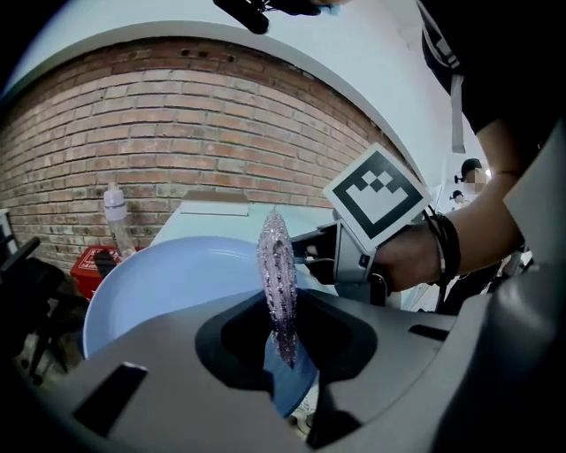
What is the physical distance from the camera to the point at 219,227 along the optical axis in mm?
330

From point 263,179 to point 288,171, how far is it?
13.4cm

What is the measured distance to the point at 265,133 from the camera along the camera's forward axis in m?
0.518

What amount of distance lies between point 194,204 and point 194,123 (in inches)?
12.88

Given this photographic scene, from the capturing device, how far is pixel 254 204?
1.949 ft

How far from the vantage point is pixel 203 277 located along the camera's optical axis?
169 mm

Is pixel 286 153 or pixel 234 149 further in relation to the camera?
pixel 286 153

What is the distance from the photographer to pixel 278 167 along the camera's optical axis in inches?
23.80

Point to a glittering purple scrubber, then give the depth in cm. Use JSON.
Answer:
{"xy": [276, 275], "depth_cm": 6.6}

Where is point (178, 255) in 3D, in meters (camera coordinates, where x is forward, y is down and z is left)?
(0.175, 0.050, 0.158)

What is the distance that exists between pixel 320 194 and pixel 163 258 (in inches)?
30.81

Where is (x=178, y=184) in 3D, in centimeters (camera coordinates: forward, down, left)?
(44.2, -15.2, 40.2)

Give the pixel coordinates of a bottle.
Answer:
(116, 213)

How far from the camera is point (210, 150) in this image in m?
0.453

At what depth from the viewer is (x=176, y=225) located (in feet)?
0.948

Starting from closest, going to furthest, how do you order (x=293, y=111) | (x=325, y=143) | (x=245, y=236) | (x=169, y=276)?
(x=169, y=276), (x=245, y=236), (x=293, y=111), (x=325, y=143)

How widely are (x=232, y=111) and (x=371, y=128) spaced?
1001 mm

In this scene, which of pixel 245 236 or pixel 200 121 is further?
pixel 200 121

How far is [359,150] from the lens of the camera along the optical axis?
0.802 metres
